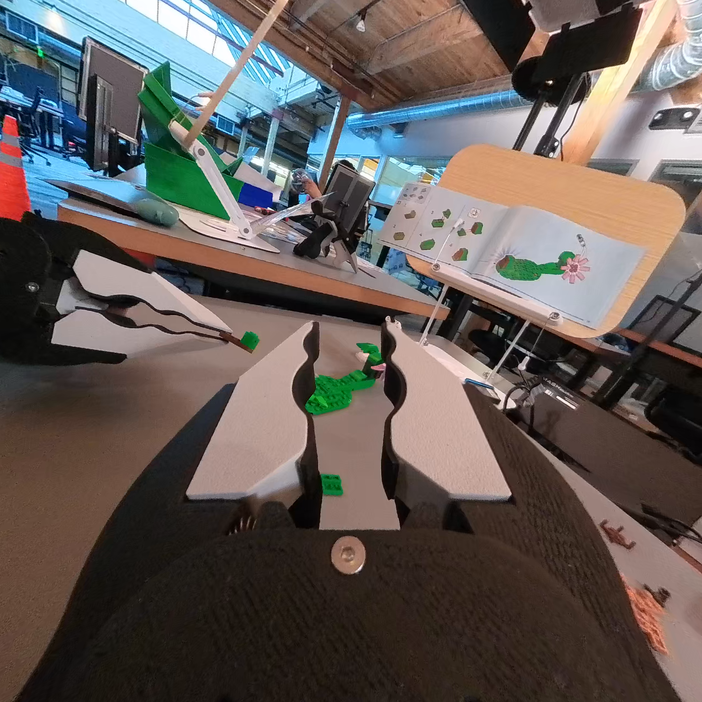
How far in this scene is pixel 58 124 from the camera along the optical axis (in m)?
4.602

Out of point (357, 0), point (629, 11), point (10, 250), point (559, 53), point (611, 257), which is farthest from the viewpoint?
point (357, 0)

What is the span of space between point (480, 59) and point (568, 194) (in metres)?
5.477

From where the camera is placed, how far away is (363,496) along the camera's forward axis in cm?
23.2

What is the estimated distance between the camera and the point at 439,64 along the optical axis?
14.809 ft

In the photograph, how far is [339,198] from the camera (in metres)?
1.578

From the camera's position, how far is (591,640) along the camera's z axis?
0.042 m

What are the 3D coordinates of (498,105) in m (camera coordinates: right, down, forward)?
(1.689, -2.807, 3.363)

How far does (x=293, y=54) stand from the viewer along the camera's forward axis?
4803 millimetres

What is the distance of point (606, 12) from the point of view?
50.1 cm

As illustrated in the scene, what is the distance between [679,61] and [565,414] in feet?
10.861

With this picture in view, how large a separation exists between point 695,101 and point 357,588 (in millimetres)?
4656

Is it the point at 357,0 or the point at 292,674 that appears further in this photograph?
the point at 357,0

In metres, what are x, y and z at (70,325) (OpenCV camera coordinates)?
(-0.178, -0.016, 0.187)

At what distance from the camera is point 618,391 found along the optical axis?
154.4 cm

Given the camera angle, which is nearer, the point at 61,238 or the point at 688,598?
the point at 61,238

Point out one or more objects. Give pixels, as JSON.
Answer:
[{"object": "brown plate", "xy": [237, 343]}]

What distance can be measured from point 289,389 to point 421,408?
0.133 ft
